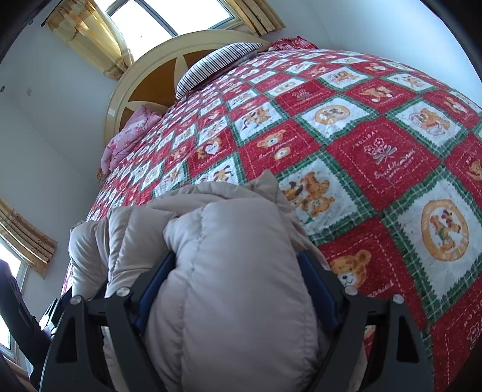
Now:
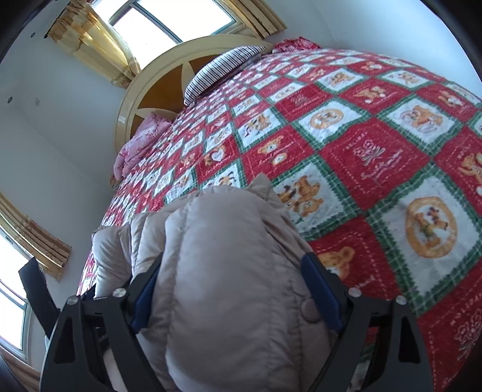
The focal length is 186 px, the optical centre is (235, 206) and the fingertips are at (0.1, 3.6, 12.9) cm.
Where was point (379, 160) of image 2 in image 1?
[391, 160]
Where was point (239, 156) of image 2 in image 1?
[237, 149]
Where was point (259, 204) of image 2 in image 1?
[277, 210]
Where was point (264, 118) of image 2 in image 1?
[264, 111]
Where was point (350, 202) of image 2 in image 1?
[363, 202]
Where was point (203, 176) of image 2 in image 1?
[195, 170]
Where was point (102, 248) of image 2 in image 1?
[78, 245]
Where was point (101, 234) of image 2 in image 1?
[78, 230]
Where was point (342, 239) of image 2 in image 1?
[357, 241]
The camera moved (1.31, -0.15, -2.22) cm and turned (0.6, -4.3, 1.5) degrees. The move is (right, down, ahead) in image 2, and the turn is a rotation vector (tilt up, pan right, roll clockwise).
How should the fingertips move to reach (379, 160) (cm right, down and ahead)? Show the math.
Match in image 1: (391, 160)
Lens distortion: too large to triangulate
Depth by eye: about 13.0 cm
Right of the camera: about 13.3 cm
Down from the camera: about -4.2 cm
Offset = (right, down, depth) - fingertips = (13.3, -4.2, 13.0) - (0.1, 3.6, 12.9) = (13.2, -7.8, 0.1) cm
Would closing now pinch that exact spot? no
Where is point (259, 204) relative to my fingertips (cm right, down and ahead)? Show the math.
Match in image 1: (277, 210)
Lens distortion: small
Without the rotation = (277, 210) rotated by (-0.6, 4.3, -1.5) degrees = (292, 211)
Parallax in x = 292 - 259 = 33 px
Pixels from centre = 292 - 235 = 57 px
Depth = (focal length * move right - pixels from centre * move ahead) / parallax = (186 * 1.31 - 57 * (-2.22)) / 33 = (243.66 - (-126.54)) / 33 = 370.2 / 33 = 11.2 cm
Right of the camera = (x - centre x) * depth / focal length = (259 - 235) * 11.2 / 186 = 1.4 cm
Down from the camera = (y - centre y) * depth / focal length = (204 - 206) * 11.2 / 186 = -0.1 cm
Offset = (right, down, depth) - fingertips = (1.4, -0.1, 11.2) - (0.1, 3.6, 12.9) = (1.3, -3.7, -1.7) cm
Would closing now pinch that exact spot? no
